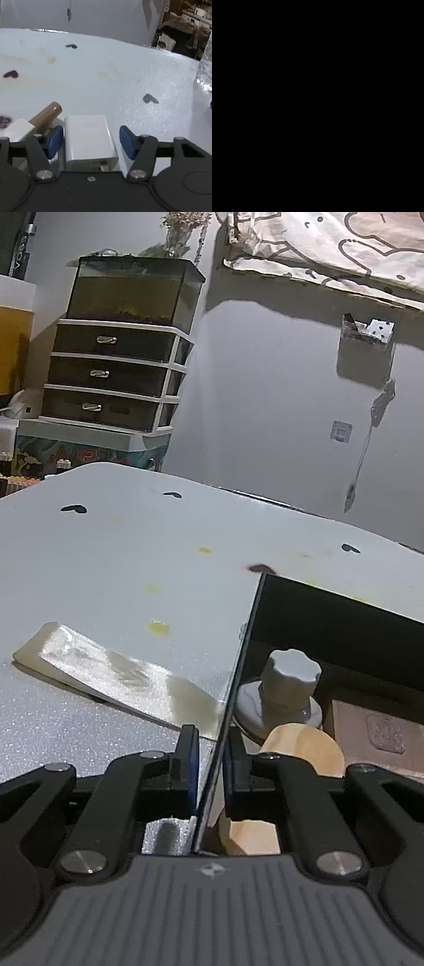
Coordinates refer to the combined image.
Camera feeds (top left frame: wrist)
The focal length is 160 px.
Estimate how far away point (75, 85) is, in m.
0.240
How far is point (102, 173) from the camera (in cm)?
5.7
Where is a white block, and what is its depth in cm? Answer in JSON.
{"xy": [18, 130], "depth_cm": 12.3}
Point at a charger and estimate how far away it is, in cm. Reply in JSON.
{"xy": [89, 138], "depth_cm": 13.3}
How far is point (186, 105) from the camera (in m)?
0.234
